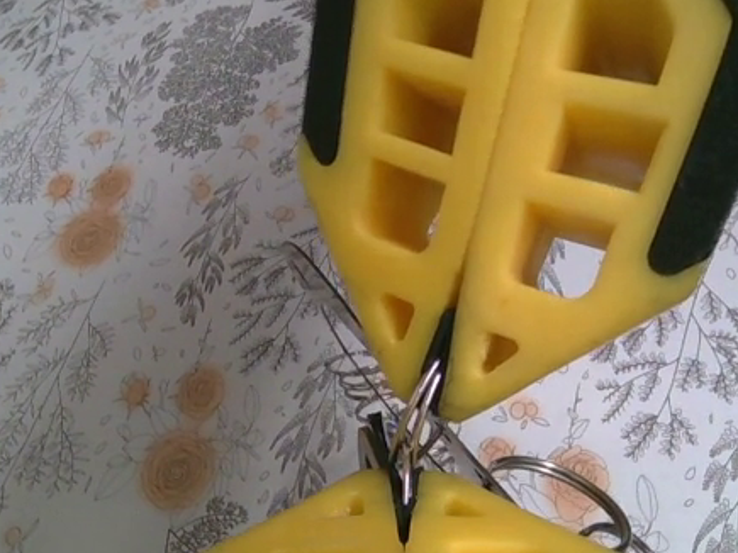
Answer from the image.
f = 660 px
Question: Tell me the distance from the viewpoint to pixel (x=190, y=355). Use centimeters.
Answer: 37.6 centimeters

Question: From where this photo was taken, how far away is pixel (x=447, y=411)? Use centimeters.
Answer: 8.6 centimeters

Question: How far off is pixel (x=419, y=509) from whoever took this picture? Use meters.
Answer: 0.079 meters

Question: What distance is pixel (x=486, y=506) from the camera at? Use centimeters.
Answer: 8.0 centimeters

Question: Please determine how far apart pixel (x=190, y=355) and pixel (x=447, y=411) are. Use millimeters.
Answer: 311 millimeters

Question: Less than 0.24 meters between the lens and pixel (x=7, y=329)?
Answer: nope

